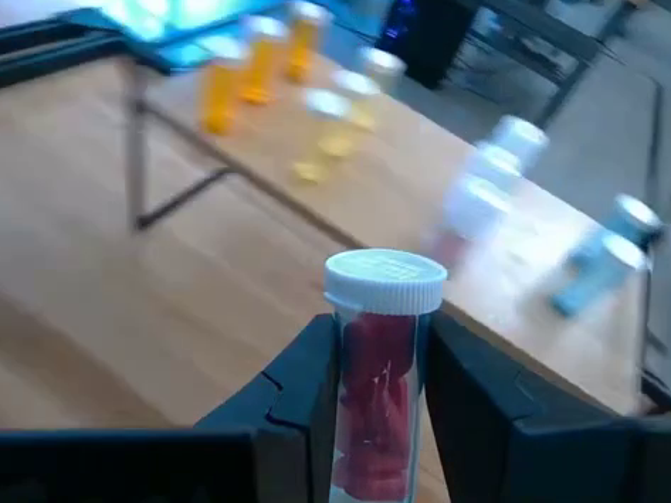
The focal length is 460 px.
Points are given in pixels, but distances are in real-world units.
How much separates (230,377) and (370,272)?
1.005ft

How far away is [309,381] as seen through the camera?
0.071 meters

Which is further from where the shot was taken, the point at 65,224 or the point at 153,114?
the point at 65,224

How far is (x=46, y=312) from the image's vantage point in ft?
1.180

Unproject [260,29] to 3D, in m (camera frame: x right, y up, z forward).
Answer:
(-0.053, 0.158, 0.327)

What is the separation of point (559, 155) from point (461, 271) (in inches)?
106.35

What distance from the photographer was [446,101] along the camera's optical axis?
2688mm

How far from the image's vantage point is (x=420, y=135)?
1.371 ft

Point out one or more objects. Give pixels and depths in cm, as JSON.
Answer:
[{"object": "white cap", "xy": [385, 281], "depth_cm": 9.0}]

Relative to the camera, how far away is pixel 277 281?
0.447 metres

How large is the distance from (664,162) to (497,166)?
348.3 cm

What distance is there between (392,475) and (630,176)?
3.240 meters

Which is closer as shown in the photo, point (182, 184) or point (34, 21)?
point (182, 184)

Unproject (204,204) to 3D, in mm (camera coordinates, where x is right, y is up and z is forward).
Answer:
(-137, 49, 483)

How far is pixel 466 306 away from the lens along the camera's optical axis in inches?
11.75

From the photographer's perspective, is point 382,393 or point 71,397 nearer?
point 382,393

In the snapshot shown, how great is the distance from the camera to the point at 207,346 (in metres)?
0.383

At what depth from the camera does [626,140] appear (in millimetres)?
3088
